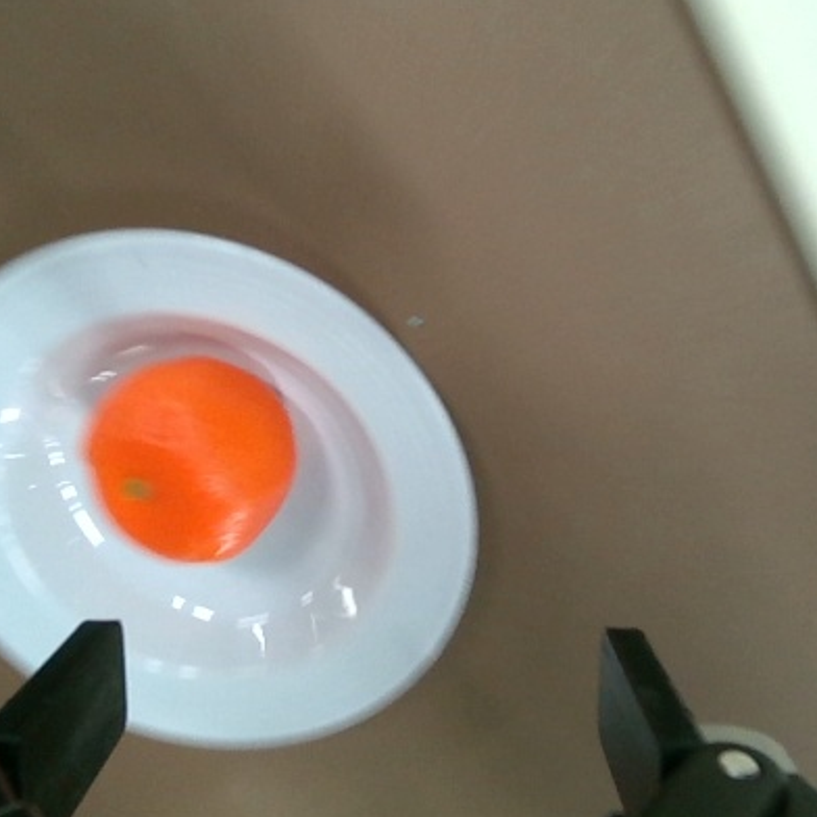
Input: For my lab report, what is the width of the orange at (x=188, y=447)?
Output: About 65 mm across.
